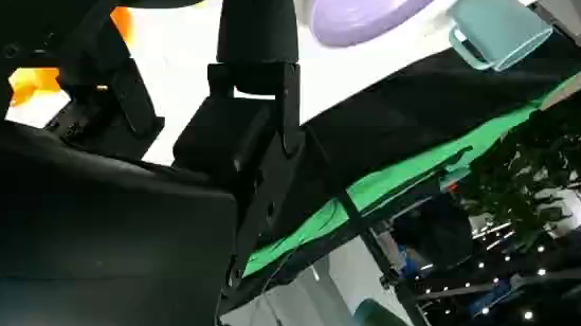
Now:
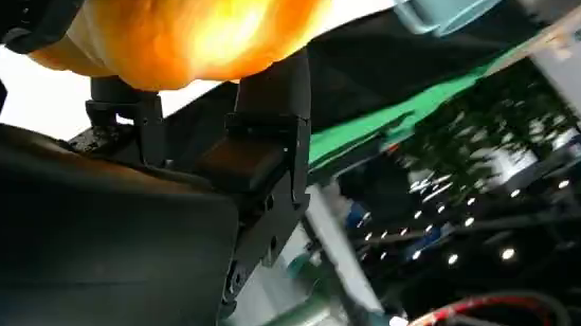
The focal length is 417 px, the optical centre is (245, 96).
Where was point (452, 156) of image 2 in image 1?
[513, 197]
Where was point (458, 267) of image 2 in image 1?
[536, 323]
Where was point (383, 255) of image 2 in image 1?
[447, 312]
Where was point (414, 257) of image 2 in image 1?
[484, 313]
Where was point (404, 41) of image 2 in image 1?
[455, 79]
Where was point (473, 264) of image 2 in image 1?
[552, 321]
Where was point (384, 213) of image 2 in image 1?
[444, 264]
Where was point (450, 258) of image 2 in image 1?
[525, 314]
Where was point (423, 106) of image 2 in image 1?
[481, 141]
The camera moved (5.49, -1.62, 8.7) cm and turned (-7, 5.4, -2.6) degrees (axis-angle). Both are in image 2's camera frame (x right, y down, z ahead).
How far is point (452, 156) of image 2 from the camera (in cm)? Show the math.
Same point in image 1: (513, 197)
Lens distortion: small
Corrected for the turn = (513, 197) rotated by (7, -5.4, 2.6) degrees = (452, 151)
Parallax in y = 151 - 156 = -5 px, too small to triangulate
Depth by eye: about 367.6 cm
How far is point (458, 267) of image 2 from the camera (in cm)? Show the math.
Same point in image 1: (536, 323)
Lens distortion: small
Corrected for the turn = (536, 323) rotated by (7, -5.4, 2.6) degrees = (459, 261)
Parallax in y = 261 - 267 = -6 px, too small to triangulate
Depth by eye: about 435.5 cm
